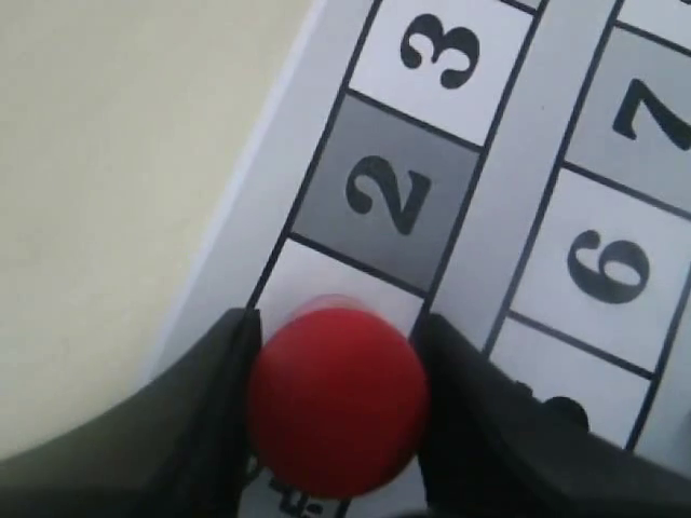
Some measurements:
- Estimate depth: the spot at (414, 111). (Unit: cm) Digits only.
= 15.7
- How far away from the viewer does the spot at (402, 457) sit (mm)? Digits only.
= 96
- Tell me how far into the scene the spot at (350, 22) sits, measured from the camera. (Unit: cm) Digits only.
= 15.9
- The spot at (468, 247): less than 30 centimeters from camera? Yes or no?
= yes
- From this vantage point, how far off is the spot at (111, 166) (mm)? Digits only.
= 156
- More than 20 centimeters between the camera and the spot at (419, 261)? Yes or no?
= no
